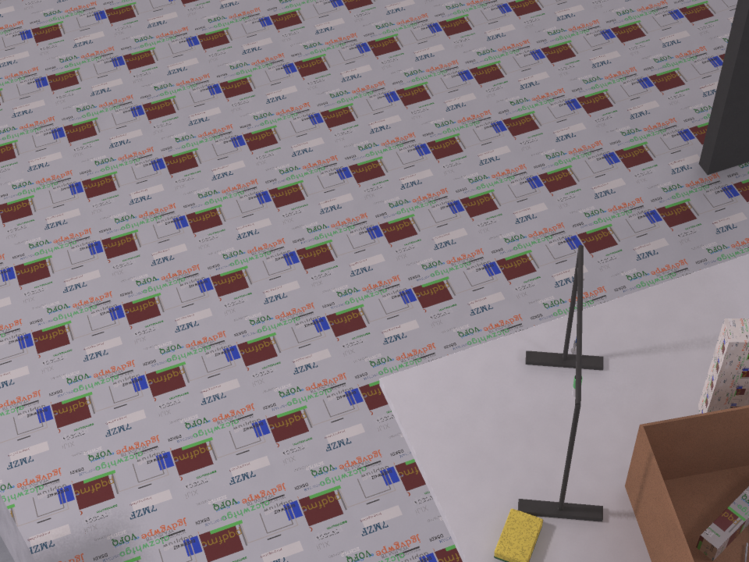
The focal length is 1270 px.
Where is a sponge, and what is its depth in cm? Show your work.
Location: (518, 537)
Edge pixels: (502, 532), (535, 544)
Size in the image = sqrt((535 - 502)^2 + (544 - 532)^2) = 35 px
Physical size: about 6.4 cm
Depth = focal length * physical size / size in the image = 1270 * 6.4 / 35 = 232.2 cm
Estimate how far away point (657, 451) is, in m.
2.353
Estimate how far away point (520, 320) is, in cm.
379.7
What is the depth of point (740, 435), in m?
2.362
